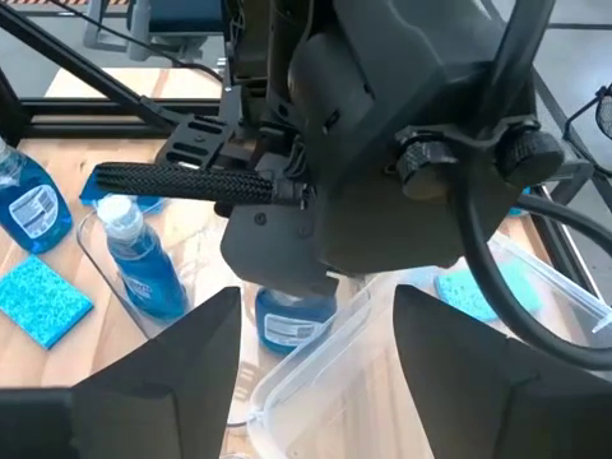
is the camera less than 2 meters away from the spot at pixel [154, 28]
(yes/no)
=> yes
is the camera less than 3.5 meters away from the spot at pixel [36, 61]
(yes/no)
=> yes
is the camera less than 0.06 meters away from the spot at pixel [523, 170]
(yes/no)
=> no
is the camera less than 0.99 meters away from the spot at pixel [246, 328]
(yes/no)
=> yes
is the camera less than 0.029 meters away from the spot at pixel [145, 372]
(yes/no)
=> no
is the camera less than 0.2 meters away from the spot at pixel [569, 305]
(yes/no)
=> no
